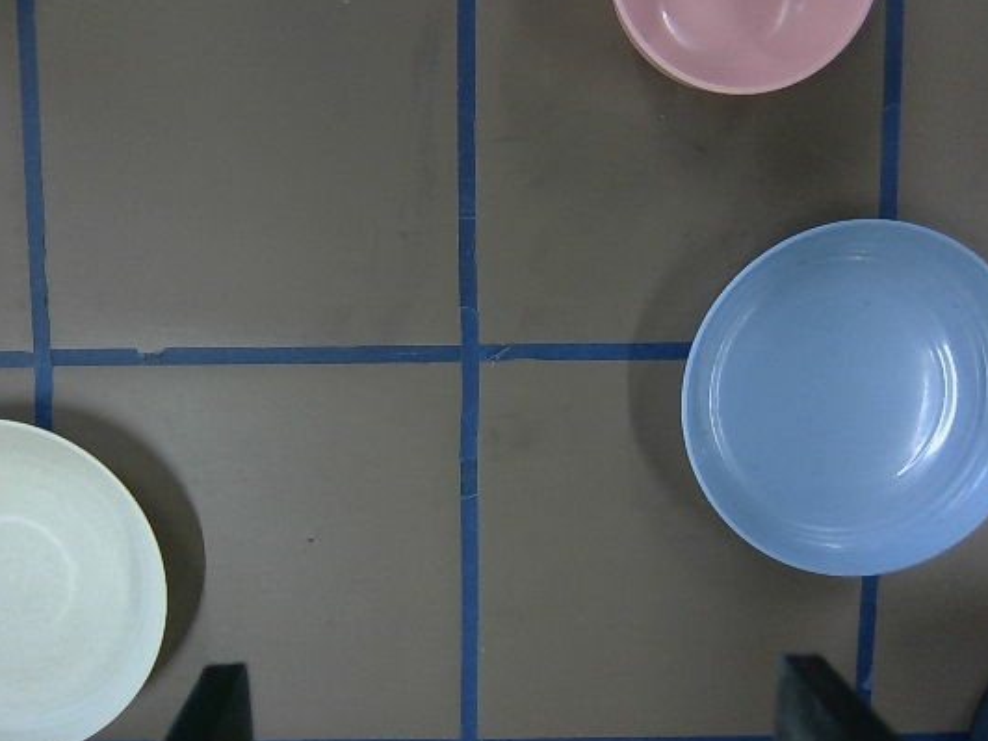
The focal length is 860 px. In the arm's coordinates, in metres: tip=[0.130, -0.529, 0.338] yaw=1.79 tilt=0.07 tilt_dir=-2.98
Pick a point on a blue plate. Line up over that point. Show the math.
Blue plate: pixel (858, 377)
Going straight down, the gripper lands at: (464, 440)
Error right in the image: about 0.227 m
Error up in the image: about 0.034 m
Image right, in the arm's axes = (cos(yaw), sin(yaw)) = (cos(1.79), sin(1.79)) = (-0.217, 0.976)
Image up, in the arm's axes = (-sin(yaw), cos(yaw)) = (-0.976, -0.217)
Move = error right * image right + error up * image up = 0.227 * (-0.217, 0.976) + 0.034 * (-0.976, -0.217) = (-0.082, 0.214) m
Goal = tip + move = (0.130, -0.529) + (-0.082, 0.214) = (0.048, -0.315) m
Length of the move = sqrt((-0.082)^2 + 0.214^2) = 0.229 m
Lined up before moving (within 0.02 m)? 0.229 >= 0.02, so no
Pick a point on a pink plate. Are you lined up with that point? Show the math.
Pink plate: pixel (734, 6)
Going straight down, the gripper lands at: (464, 440)
Error right in the image: about 0.151 m
Error up in the image: about 0.239 m
Image right, in the arm's axes = (cos(yaw), sin(yaw)) = (cos(1.79), sin(1.79)) = (-0.217, 0.976)
Image up, in the arm's axes = (-sin(yaw), cos(yaw)) = (-0.976, -0.217)
Move = error right * image right + error up * image up = 0.151 * (-0.217, 0.976) + 0.239 * (-0.976, -0.217) = (-0.266, 0.096) m
Goal = tip + move = (0.130, -0.529) + (-0.266, 0.096) = (-0.136, -0.433) m
Length of the move = sqrt((-0.266)^2 + 0.096^2) = 0.283 m
Lined up (within 0.02 m)? 0.283 >= 0.02, so no
